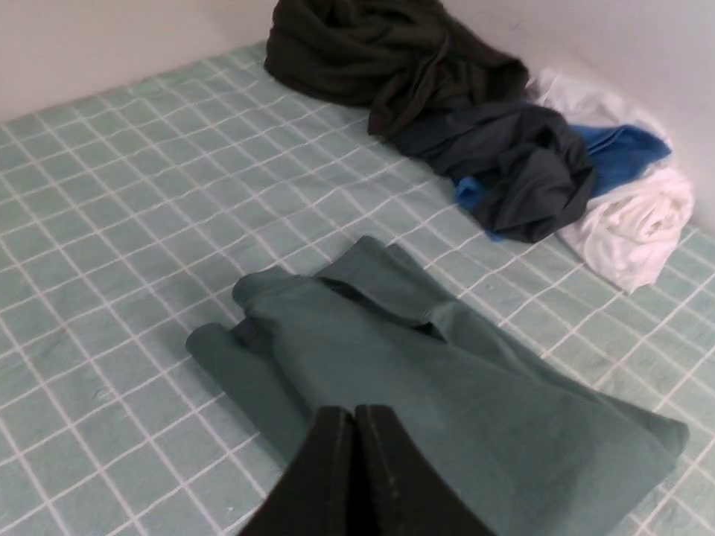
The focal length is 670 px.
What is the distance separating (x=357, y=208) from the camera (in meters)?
0.77

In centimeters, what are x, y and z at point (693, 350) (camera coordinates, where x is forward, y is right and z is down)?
(63.9, 31.0, 7.6)

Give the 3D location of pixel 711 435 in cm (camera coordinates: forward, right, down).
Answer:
(57.0, 29.2, 13.8)

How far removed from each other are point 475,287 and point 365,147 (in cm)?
27.6

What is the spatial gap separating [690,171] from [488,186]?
229 millimetres

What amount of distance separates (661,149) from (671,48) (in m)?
0.10

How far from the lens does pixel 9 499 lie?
1.632ft

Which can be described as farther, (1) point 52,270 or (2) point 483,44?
(2) point 483,44

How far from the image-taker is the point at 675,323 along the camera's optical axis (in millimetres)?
662

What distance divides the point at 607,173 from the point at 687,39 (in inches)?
5.92

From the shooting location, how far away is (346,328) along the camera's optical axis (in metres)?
0.62

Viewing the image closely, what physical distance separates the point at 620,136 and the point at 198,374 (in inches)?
20.43

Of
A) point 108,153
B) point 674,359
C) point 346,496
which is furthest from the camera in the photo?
point 108,153

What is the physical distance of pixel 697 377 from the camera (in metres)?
0.61

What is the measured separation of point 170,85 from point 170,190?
263 mm

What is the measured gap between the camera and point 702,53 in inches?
27.70

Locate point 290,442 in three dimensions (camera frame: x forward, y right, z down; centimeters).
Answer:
(53.4, -5.3, 13.9)

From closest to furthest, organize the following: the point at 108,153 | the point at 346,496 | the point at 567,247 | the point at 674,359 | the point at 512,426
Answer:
the point at 346,496 → the point at 512,426 → the point at 674,359 → the point at 567,247 → the point at 108,153

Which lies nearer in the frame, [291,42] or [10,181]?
[10,181]

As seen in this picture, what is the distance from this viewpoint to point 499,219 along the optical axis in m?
0.71

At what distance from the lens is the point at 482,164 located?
0.75 metres

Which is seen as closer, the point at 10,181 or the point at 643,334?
the point at 643,334

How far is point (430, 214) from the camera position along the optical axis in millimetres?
767
